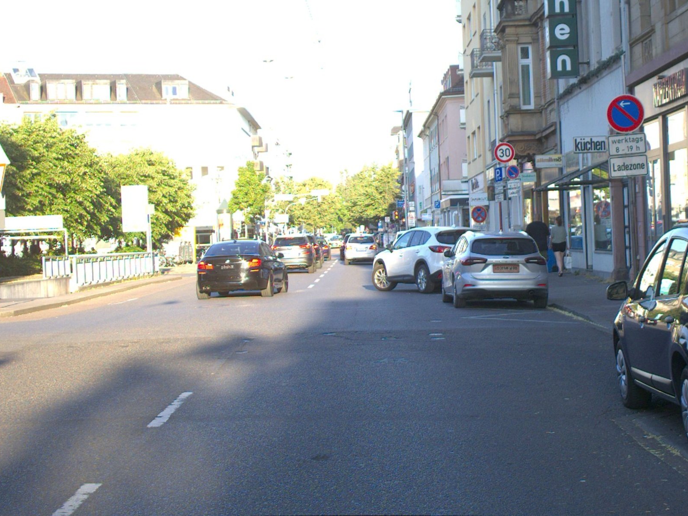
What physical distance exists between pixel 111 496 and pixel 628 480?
3.15 metres

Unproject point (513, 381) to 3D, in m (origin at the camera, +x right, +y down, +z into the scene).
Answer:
(1.66, 1.20, 14.41)

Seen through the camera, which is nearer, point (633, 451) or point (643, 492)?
point (643, 492)

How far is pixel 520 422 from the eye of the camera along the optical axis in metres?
11.8

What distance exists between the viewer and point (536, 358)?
16.9 m

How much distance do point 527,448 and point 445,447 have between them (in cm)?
59

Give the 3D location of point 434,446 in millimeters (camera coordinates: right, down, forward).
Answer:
(644, 1336, 10511)

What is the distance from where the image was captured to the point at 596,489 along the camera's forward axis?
28.8ft

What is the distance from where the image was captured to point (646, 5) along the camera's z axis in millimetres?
32477

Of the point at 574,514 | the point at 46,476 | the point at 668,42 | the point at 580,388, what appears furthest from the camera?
the point at 668,42

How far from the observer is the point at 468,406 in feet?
41.6

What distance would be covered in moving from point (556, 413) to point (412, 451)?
2.51m

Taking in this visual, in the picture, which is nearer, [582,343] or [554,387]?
[554,387]

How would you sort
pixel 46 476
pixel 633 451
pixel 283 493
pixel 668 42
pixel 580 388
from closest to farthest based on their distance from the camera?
1. pixel 283 493
2. pixel 46 476
3. pixel 633 451
4. pixel 580 388
5. pixel 668 42

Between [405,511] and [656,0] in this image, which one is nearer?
[405,511]

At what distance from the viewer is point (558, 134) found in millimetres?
46868

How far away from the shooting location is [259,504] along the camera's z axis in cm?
824

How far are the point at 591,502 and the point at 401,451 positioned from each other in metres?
2.08

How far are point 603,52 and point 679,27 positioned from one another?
962cm

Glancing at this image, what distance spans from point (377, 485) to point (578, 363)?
7.62 metres

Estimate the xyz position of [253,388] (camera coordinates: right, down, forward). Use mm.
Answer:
(-869, 1245, 14240)

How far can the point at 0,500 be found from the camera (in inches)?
336

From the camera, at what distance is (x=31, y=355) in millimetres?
19764
